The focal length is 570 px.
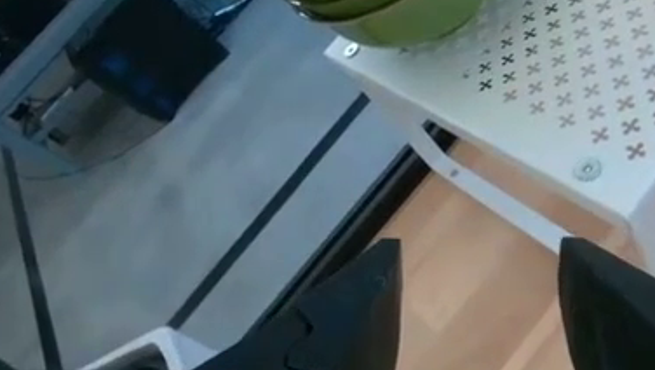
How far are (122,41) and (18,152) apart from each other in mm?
894

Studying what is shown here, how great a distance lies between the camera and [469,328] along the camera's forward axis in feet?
1.127

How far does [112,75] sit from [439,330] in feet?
8.300

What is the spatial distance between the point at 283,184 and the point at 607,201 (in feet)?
5.687

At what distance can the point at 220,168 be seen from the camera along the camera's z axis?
86.78 inches

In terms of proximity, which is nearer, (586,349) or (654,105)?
(586,349)

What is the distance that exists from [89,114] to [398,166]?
3156 mm

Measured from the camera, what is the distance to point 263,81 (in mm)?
2383

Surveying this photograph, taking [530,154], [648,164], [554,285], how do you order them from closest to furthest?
[648,164]
[530,154]
[554,285]

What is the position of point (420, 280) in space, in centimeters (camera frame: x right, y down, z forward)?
(6.6, 6.6, 39.3)

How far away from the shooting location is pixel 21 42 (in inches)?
109.22

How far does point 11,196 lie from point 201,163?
4.719 ft

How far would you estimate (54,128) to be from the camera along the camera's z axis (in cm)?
323.6

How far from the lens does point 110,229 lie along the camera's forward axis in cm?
243.4

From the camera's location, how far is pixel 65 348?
2113mm

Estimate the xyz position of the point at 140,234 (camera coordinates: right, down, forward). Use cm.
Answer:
(-69.6, 18.6, 227.7)

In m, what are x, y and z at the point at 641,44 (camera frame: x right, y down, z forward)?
(0.127, -0.057, 0.210)

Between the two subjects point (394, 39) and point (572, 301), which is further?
point (394, 39)

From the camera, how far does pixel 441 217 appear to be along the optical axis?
0.414 meters

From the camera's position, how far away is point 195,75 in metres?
2.794

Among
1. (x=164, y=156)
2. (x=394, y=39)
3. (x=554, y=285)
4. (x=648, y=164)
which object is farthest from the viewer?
(x=164, y=156)

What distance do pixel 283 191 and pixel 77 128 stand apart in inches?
73.43
